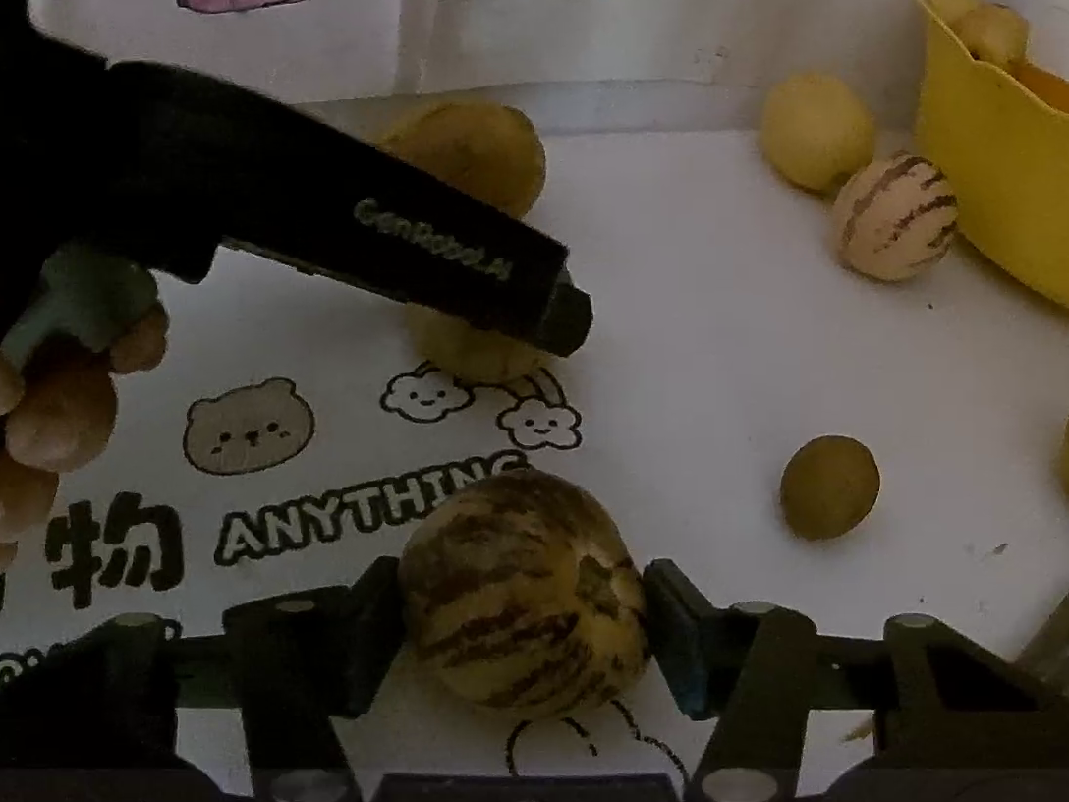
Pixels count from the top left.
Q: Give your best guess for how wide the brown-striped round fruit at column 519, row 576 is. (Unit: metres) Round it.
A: 0.04 m.
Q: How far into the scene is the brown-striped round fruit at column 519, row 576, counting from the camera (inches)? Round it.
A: 5 in.
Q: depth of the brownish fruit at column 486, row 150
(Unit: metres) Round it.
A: 0.23 m.
